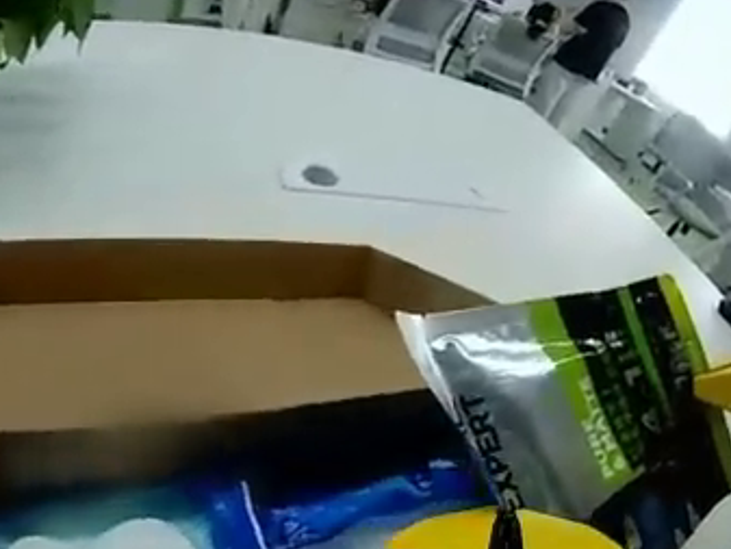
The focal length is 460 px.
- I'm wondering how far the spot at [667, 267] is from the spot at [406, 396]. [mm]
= 652
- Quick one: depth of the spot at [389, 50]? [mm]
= 2373
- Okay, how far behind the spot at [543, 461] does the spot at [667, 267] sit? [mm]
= 512
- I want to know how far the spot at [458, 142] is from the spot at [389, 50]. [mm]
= 1958
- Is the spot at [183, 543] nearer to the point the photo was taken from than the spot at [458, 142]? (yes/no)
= yes
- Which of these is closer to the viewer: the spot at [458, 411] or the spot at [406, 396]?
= spot at [458, 411]
